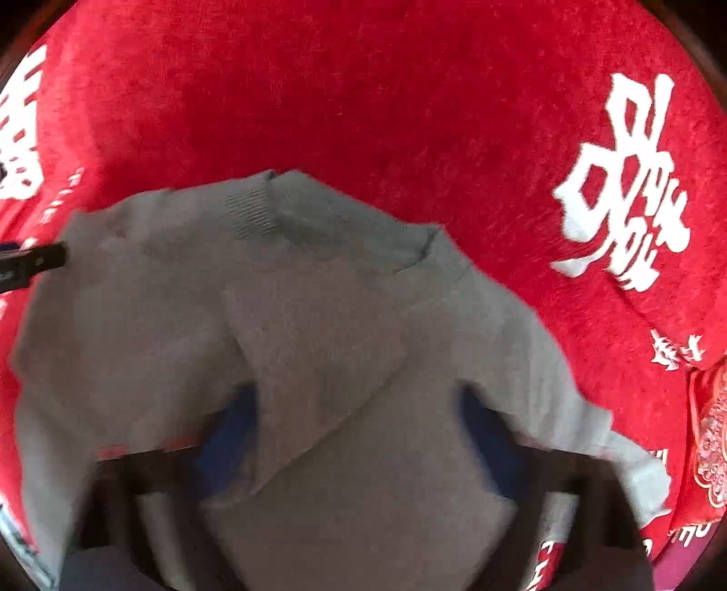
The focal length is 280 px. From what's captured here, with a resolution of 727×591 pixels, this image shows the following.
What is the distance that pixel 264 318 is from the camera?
16.6cm

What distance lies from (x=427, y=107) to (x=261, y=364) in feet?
0.583

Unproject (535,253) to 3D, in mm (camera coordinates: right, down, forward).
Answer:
(153, -47, 203)

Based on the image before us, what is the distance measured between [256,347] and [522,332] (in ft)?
0.675

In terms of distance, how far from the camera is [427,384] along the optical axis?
0.572 feet

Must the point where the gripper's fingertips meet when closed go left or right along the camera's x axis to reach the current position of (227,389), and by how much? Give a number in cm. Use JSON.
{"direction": "left", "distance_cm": 7.7}

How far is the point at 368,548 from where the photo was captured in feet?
0.406

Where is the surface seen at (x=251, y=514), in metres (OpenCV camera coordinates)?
(-0.060, 0.118, 0.119)

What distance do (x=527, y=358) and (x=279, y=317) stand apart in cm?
19.5

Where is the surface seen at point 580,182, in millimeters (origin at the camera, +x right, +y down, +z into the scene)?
(148, -83, 127)

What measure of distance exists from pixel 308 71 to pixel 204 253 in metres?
0.136

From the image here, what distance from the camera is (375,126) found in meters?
0.147

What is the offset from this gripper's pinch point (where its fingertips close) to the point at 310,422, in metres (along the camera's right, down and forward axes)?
(-0.028, 0.029, 0.020)

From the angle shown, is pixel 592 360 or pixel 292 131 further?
pixel 592 360

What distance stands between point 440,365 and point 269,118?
0.666ft

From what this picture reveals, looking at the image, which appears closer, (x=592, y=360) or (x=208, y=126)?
(x=208, y=126)

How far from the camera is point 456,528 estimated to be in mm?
138

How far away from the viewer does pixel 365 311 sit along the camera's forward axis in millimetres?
183

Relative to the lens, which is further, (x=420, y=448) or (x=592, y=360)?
(x=592, y=360)

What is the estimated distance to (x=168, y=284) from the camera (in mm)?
156

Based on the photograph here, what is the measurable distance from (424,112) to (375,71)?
0.037 meters

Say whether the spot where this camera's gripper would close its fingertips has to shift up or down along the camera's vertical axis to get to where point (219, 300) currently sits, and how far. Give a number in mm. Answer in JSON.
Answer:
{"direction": "up", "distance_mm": 41}

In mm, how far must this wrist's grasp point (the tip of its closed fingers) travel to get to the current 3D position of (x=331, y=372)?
39

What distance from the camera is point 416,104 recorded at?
0.417 ft

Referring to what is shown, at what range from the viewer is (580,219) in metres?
0.150
